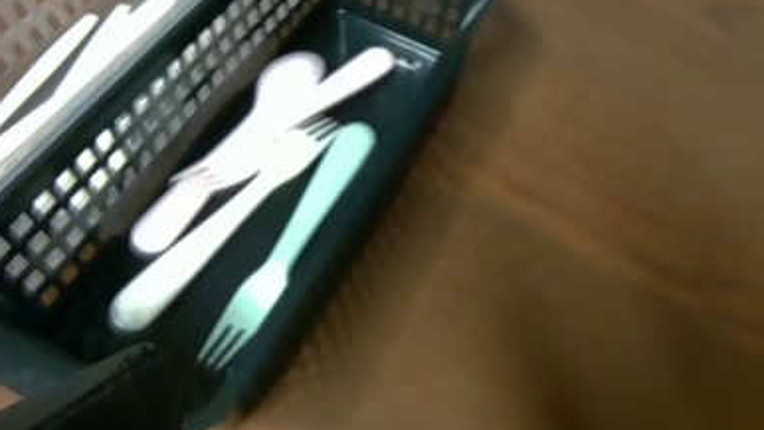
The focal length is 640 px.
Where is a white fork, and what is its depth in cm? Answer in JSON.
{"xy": [159, 282], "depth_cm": 32.0}
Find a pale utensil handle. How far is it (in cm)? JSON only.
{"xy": [341, 151], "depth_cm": 37.2}
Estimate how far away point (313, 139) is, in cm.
37.4
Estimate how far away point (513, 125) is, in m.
0.42
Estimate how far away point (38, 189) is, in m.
0.27
